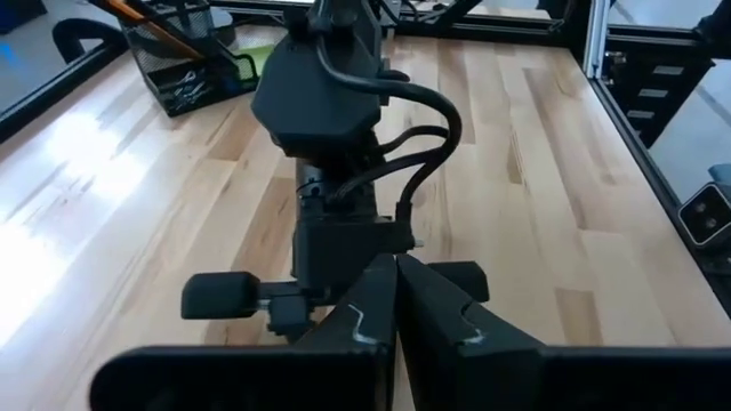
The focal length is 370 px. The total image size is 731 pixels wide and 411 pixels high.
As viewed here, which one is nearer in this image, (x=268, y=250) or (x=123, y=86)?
(x=268, y=250)

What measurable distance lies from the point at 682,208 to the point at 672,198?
0.037 meters

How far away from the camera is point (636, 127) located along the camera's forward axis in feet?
2.337

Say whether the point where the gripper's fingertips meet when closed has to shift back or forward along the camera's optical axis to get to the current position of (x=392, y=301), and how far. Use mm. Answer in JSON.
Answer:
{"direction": "back", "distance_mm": 35}

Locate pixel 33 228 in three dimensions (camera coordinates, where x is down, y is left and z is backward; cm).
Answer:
(1.9, 31.0, -34.0)

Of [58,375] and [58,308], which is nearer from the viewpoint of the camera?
[58,375]

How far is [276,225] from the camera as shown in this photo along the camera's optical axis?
0.351 meters

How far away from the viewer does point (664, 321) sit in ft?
0.951

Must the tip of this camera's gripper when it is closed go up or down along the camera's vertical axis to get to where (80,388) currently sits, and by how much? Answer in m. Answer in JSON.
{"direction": "down", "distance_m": 0.103}

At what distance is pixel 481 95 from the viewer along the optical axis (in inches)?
20.67

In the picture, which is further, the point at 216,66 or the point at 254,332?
the point at 216,66

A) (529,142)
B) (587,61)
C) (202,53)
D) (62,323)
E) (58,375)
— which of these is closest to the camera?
(58,375)

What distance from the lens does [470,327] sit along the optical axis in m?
0.064

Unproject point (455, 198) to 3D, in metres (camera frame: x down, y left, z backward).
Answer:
(-0.011, -0.090, -0.381)

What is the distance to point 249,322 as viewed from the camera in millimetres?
283

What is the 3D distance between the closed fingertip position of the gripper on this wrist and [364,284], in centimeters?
2.9

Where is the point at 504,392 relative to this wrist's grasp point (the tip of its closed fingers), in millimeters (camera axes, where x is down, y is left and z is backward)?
(2, -6, 67)

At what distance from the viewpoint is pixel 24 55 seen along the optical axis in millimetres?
2426

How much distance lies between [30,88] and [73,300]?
1.182 ft

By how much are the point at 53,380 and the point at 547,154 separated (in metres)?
0.498

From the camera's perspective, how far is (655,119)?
69.7 cm

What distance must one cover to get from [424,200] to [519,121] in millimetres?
203

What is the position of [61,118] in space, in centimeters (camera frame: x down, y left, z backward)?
(-11.4, 38.8, -46.2)

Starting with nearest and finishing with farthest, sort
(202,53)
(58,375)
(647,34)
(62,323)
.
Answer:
(58,375), (62,323), (202,53), (647,34)

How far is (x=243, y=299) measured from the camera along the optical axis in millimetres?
215

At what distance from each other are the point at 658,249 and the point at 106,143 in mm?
594

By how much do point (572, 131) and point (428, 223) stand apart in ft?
0.844
